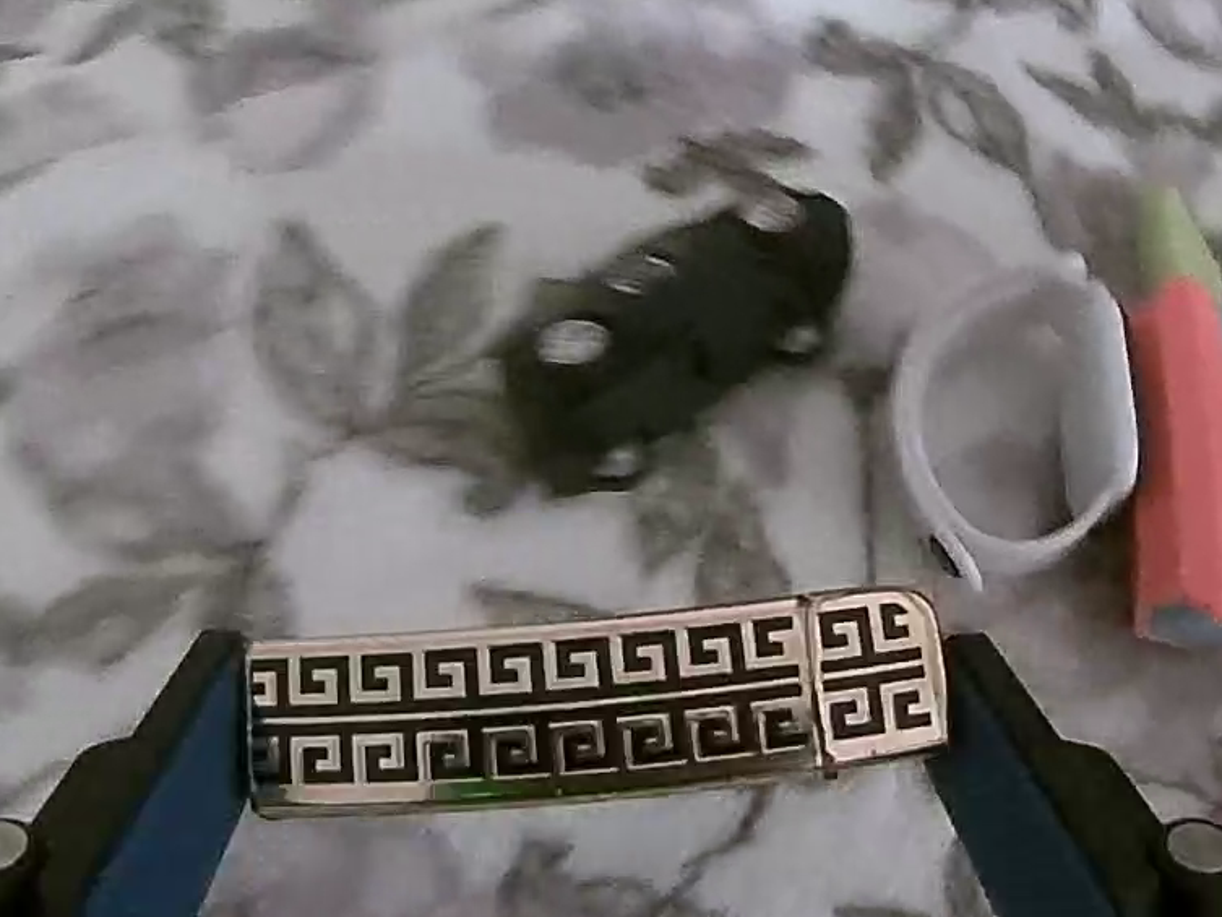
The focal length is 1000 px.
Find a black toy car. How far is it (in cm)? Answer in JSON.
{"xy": [612, 361], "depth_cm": 16.5}
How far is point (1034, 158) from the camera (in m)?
0.21
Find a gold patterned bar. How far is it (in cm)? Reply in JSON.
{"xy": [693, 698], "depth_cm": 10.3}
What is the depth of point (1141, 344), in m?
0.17
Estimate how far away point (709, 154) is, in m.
0.21
